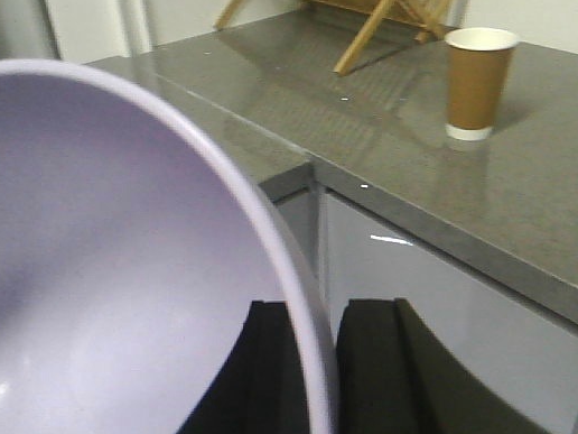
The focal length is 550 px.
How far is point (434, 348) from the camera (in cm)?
9.4
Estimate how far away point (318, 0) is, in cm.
130.8
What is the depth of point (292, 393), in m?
0.082
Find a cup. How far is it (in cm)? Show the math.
Location: (481, 51)
Edges: (482, 27), (482, 138)
Size in the image = 138 - 27 = 111 px
Physical size: about 15.3 cm
Distance = focal length * physical size / size in the image = 550 * 15.3 / 111 = 75.8 cm
